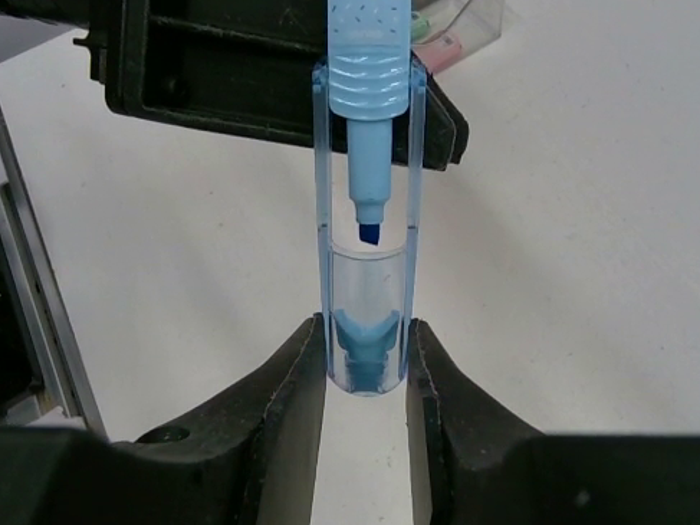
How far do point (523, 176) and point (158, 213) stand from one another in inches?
11.69

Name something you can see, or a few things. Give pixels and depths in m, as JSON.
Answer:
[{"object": "light-blue highlighter", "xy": [367, 134], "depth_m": 0.125}]

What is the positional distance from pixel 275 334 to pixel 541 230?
0.207 metres

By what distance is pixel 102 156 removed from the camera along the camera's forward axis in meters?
0.519

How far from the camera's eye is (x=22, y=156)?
1.761 ft

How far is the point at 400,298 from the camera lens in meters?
0.135

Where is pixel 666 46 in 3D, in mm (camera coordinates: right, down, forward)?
(274, -187, 468)

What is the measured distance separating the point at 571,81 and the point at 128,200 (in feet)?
1.274

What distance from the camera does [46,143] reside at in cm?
54.1

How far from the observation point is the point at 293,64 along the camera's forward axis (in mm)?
146

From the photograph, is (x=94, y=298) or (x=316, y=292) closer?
(x=316, y=292)

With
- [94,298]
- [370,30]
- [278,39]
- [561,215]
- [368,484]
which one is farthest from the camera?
[94,298]

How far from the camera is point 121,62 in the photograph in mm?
141

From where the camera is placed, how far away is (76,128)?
0.543 metres

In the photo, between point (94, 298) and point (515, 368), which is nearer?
point (515, 368)

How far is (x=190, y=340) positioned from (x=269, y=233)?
0.100 m

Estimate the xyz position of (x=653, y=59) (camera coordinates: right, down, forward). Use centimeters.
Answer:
(26.0, -17.4, 46.3)

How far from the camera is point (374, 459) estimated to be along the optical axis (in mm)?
350
